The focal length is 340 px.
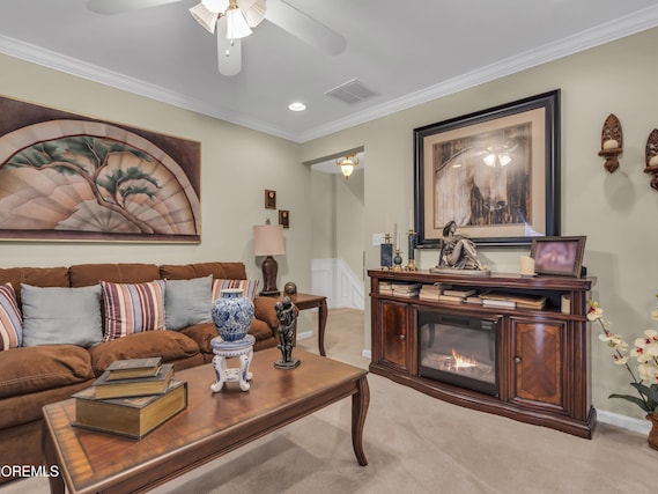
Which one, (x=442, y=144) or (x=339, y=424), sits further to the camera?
(x=442, y=144)

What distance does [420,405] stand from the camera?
246cm

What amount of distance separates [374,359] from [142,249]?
2.31m

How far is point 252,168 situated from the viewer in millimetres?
3802

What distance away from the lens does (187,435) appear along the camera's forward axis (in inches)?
43.8

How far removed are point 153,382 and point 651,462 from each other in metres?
2.49

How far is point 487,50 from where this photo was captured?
254cm

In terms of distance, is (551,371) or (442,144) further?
(442,144)

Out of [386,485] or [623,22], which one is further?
[623,22]

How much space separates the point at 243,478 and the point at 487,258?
7.62 ft

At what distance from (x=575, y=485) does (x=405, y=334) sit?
1371 millimetres

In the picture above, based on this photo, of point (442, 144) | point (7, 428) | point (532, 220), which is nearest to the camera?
point (7, 428)

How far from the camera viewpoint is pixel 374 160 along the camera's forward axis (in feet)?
11.7

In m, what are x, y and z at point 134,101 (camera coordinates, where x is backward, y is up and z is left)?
(-2.90, 1.28, 1.71)

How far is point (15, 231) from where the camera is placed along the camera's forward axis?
7.53ft

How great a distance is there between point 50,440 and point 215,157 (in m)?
2.79

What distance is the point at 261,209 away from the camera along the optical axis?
390 cm

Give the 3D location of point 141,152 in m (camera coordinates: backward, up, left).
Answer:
(-2.91, 0.84, 1.66)

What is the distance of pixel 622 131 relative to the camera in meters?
2.26

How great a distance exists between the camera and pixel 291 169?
13.9ft

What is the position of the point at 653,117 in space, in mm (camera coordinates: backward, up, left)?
(-2182, 798, -1996)

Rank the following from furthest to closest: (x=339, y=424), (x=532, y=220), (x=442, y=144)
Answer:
1. (x=442, y=144)
2. (x=532, y=220)
3. (x=339, y=424)

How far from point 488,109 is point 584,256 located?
132cm
